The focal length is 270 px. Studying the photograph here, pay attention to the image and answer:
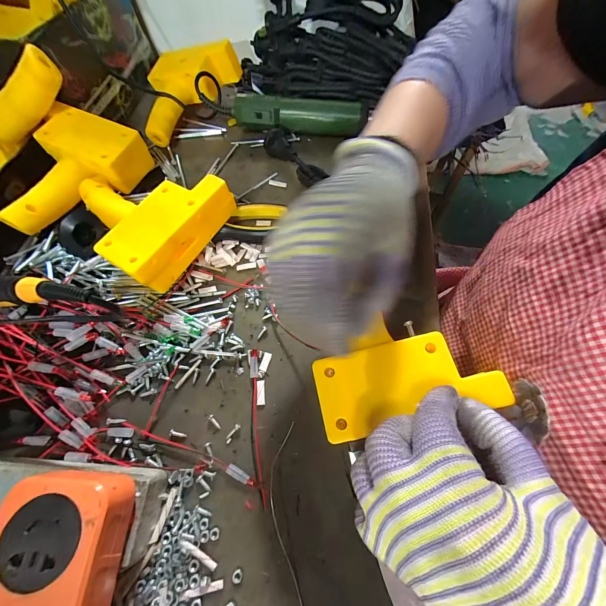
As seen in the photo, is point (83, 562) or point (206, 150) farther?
point (206, 150)

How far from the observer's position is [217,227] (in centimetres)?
30.3

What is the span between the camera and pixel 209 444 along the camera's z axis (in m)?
0.22

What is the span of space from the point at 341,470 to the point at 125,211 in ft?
1.02

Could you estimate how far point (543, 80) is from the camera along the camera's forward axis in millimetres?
219

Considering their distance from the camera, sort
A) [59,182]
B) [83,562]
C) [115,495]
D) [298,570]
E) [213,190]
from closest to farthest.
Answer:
[83,562] < [115,495] < [298,570] < [213,190] < [59,182]

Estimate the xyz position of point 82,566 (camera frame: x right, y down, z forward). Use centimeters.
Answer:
(-11.3, 13.5, 13.7)

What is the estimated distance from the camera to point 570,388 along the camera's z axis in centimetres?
14.3

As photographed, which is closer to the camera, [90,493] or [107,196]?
[90,493]

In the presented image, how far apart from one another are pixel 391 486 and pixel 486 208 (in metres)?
1.69

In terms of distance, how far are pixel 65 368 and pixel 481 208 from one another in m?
1.73

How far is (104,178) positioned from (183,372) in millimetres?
241

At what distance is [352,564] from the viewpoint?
18.6 centimetres

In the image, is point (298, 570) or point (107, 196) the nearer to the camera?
point (298, 570)

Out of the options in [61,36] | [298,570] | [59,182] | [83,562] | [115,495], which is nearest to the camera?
[83,562]

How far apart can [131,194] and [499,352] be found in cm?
41.5

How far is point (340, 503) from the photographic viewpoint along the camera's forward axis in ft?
0.66

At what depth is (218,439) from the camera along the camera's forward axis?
22.6 cm

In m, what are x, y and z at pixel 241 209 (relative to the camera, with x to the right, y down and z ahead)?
(-0.071, -0.107, 0.323)

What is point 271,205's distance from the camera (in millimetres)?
322

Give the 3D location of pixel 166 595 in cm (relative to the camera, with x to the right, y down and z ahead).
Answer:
(-9.1, 19.5, 17.8)

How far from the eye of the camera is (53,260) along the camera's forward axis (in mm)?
305

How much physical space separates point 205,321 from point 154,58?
0.49m
